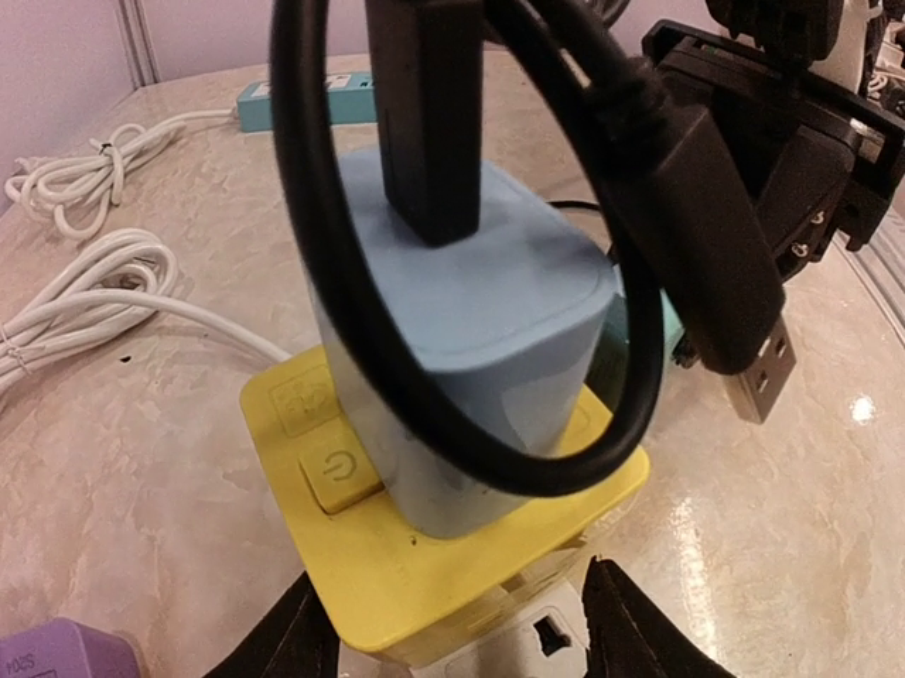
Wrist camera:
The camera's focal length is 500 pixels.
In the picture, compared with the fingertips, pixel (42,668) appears lower.
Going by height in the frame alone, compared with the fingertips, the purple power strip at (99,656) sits lower.
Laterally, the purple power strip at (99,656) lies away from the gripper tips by 11.0 cm to the left.
